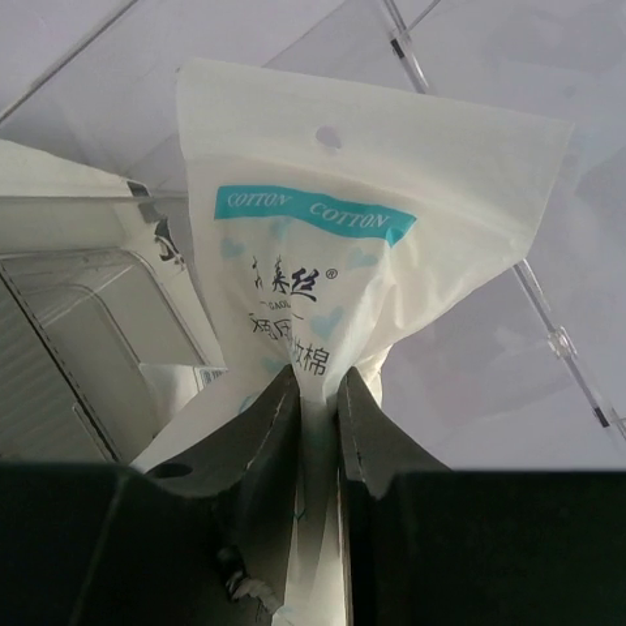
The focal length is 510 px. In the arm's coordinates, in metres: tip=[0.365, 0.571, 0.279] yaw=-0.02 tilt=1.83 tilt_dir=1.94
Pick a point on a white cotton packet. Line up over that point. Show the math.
White cotton packet: at (341, 222)
Going straight down, the gripper lands at: (319, 377)
Offset right in the image ≈ -0.033 m, after correcting for the viewing angle (in raw pixels, the point is right of the landing spot)
Offset up in the image ≈ 0.007 m
Image right, in the arm's axes = (cos(yaw), sin(yaw)) = (cos(-0.02), sin(-0.02)) = (1.000, -0.020)
Image up, in the arm's axes = (-sin(yaw), cos(yaw)) = (0.020, 1.000)
Move = offset right × image right + offset up × image up = -0.033 × (1.000, -0.020) + 0.007 × (0.020, 1.000) = (-0.033, 0.008) m
New position = tip + move = (0.365, 0.571) + (-0.033, 0.008) = (0.332, 0.579) m
Length of the move = √((-0.033)² + 0.008²) = 0.034 m
Lined up already (within 0.02 m)? 0.034 ≥ 0.02, so no
